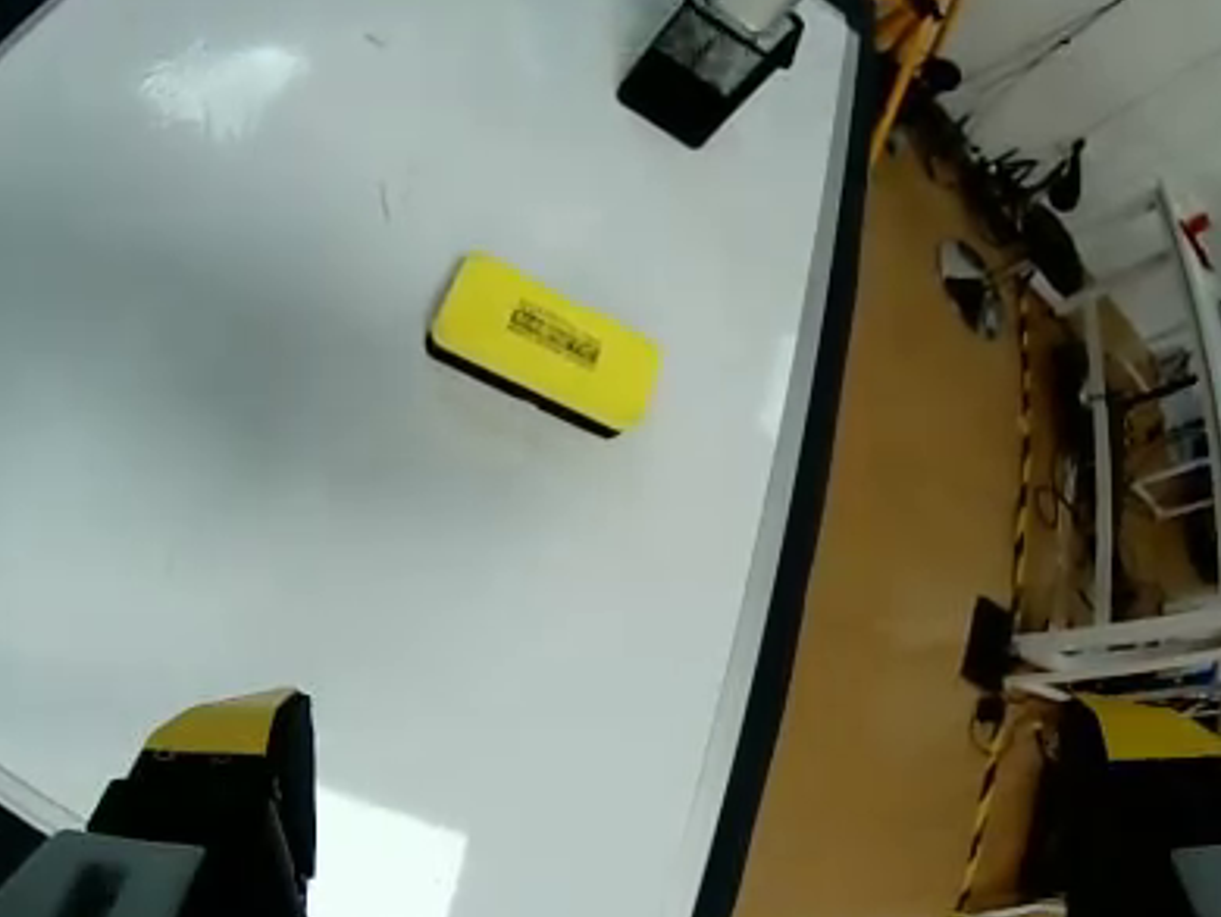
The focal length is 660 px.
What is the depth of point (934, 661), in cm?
151.3
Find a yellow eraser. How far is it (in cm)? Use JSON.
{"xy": [505, 330], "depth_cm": 29.3}
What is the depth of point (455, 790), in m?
0.238
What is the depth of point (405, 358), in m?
0.287
